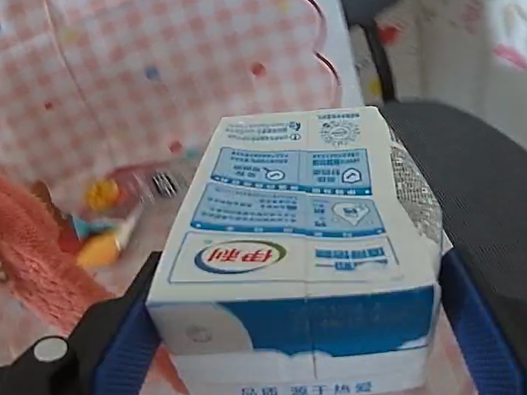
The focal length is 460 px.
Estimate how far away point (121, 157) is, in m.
0.507
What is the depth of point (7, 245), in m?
0.141
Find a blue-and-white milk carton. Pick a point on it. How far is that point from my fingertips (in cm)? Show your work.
Where the fingertips would meet: at (309, 271), depth ≈ 12.9 cm
Blue-and-white milk carton: at (297, 272), depth ≈ 10.0 cm
Ahead = object depth - fingertip depth = 10.0 - 12.9 = -2.9 cm
Right of the fingertips ≈ -0.3 cm
Down from the fingertips ≈ -0.8 cm
Straight-line distance = √(ahead² + right² + down²) = √((-2.9)² + (-0.3)² + (-0.8)²) = 3.0 cm
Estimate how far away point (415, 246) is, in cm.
10.6
